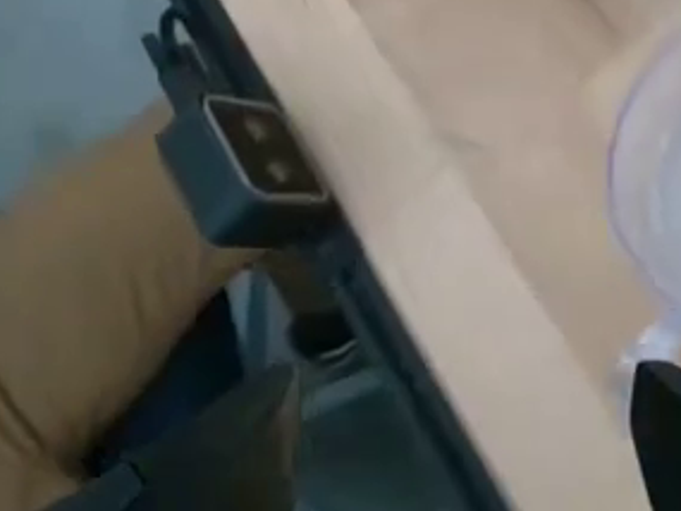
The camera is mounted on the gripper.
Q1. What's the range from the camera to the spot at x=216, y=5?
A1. Around 0.321 metres.

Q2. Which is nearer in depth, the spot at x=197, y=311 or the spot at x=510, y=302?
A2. The spot at x=510, y=302.

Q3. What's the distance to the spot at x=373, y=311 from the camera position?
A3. Around 0.281 metres.

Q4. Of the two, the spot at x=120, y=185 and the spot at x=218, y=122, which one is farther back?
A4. The spot at x=120, y=185.

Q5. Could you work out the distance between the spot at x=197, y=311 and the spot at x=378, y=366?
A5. Around 0.436 metres.

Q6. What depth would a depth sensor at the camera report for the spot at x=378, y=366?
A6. Around 0.280 metres.

